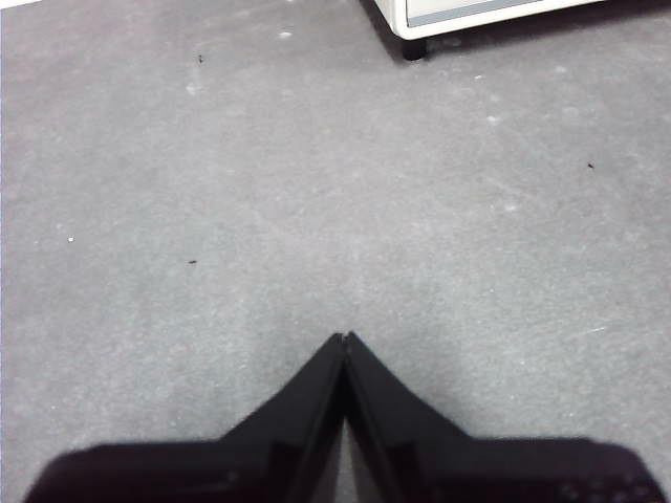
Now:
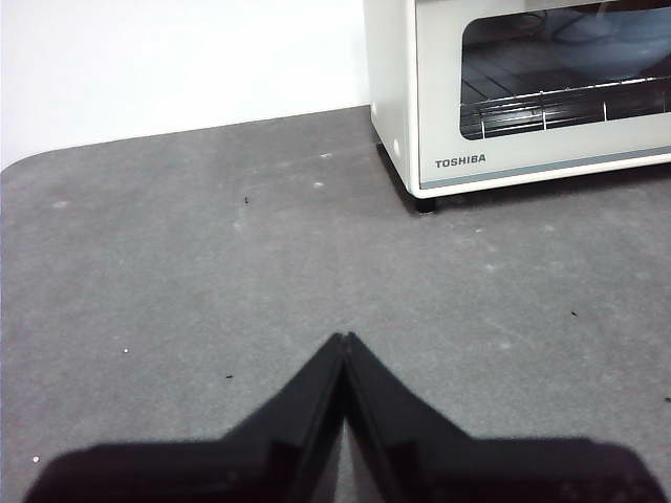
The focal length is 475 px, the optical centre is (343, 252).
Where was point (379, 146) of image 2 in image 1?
out of view
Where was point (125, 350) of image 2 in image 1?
[70, 239]
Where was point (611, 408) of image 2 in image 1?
[635, 269]
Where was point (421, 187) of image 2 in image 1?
[409, 24]
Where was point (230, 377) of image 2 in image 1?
[193, 262]
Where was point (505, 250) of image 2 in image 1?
[510, 99]
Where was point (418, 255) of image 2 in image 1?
[407, 110]
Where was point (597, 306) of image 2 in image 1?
[617, 156]
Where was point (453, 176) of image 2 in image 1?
[446, 8]
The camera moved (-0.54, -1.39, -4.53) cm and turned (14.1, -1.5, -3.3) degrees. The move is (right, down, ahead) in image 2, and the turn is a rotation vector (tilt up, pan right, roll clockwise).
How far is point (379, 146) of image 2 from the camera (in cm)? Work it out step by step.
Same point in image 1: out of view, so can't triangulate
Depth ≈ 57.3 cm
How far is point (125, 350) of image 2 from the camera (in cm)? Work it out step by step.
Same point in image 1: (70, 239)
Lens distortion: small
With the camera's turn undone = (70, 239) rotated by (-14.1, 1.5, 3.3) degrees = (79, 341)
Disparity in x = 79 − 125 = -46 px
Pixels from centre = 79 − 343 = -264 px
Depth = (focal length × move right − pixels from centre × move ahead) ÷ disparity = (475 × (-0.54) − (-264) × (-4.53)) ÷ (-46) = (-256.5 − 1195.92) ÷ (-46) = -1452.42 ÷ (-46) = 31.6 cm
